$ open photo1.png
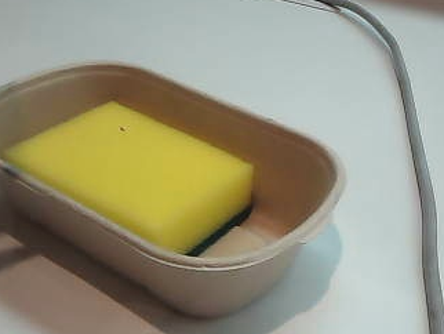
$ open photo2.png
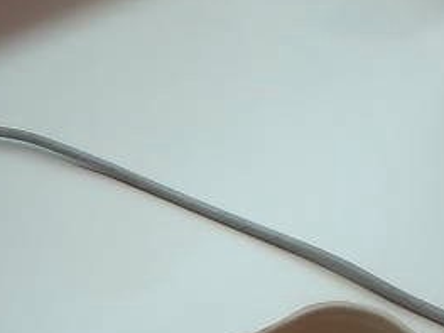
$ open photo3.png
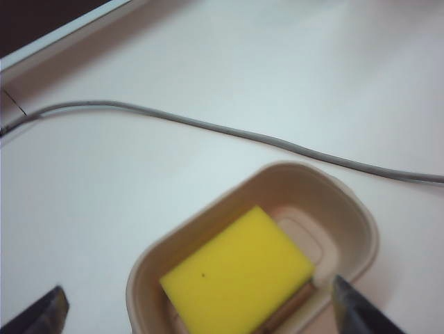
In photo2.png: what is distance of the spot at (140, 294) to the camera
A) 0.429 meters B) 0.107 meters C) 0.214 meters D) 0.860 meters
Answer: A)
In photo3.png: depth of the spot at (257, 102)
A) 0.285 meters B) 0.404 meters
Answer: B)
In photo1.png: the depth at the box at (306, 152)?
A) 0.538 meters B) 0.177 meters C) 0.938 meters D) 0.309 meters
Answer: D)
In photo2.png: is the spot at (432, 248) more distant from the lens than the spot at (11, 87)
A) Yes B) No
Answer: B)
